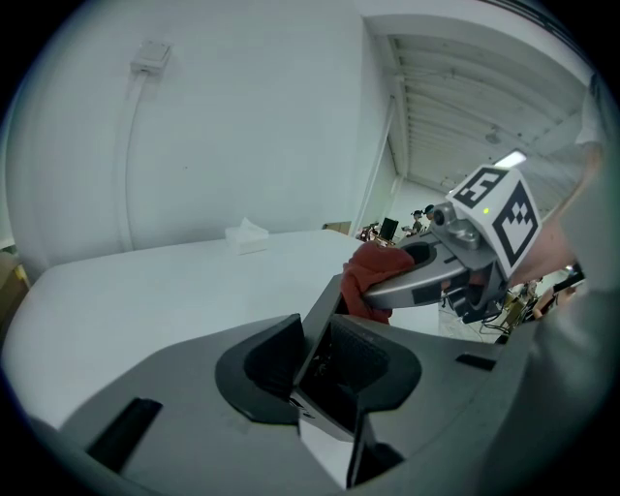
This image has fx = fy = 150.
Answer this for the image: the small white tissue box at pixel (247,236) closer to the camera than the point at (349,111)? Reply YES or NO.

YES

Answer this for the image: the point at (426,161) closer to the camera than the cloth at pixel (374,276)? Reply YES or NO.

NO

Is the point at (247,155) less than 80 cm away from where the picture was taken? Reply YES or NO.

YES

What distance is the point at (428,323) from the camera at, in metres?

~0.281 m

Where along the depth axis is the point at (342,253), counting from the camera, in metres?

~0.551 m

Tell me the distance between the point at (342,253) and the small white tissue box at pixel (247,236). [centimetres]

~34.3 cm

